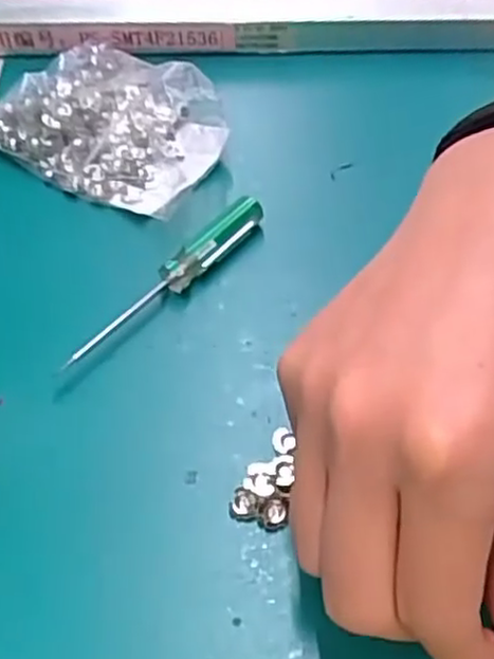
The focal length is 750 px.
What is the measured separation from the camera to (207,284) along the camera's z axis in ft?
1.072

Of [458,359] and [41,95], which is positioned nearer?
[458,359]

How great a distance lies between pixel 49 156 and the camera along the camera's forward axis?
0.369m

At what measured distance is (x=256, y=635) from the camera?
23.5cm

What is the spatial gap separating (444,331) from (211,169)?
0.693ft

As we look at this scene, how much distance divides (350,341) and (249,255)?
0.151 meters

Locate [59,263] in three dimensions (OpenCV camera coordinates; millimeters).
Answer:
(-80, -28, 336)

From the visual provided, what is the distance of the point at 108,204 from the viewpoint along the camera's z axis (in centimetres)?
35.7

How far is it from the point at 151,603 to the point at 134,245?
158mm

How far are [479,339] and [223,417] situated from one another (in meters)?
0.128

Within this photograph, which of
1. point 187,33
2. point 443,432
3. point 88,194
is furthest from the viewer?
point 187,33

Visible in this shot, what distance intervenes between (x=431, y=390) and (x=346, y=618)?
0.221 ft

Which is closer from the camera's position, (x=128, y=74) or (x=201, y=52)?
(x=128, y=74)

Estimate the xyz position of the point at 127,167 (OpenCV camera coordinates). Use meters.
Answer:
(-0.056, -0.076, 0.366)

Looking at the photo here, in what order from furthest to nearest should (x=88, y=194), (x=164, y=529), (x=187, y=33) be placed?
(x=187, y=33) → (x=88, y=194) → (x=164, y=529)

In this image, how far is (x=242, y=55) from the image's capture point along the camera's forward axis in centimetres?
43.5

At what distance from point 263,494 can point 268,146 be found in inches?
10.68

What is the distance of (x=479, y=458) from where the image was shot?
0.551 feet

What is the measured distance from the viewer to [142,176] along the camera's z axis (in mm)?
365

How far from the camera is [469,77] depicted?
444 millimetres

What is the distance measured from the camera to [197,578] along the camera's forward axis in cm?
24.6

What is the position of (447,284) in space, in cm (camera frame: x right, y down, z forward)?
(5.3, -1.2, 19.4)

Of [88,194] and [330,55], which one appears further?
[330,55]
